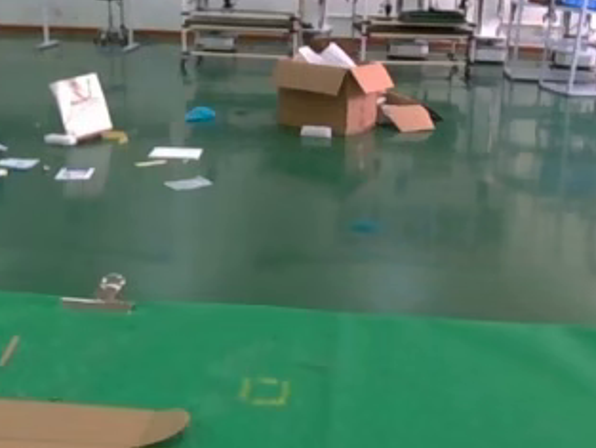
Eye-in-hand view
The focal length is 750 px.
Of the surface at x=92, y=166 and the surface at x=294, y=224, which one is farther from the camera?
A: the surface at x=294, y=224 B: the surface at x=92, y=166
B
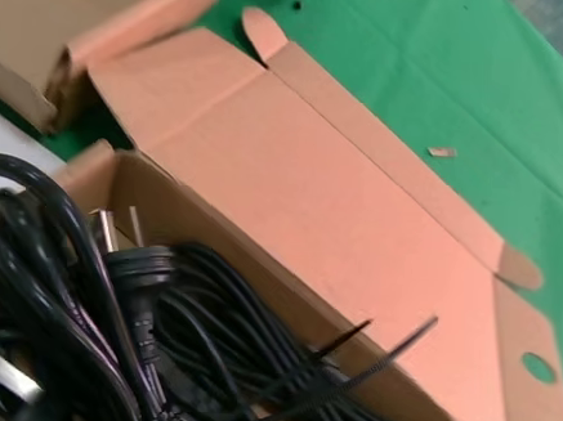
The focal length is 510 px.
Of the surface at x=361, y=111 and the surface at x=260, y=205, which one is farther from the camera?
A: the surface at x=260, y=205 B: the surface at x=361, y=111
B
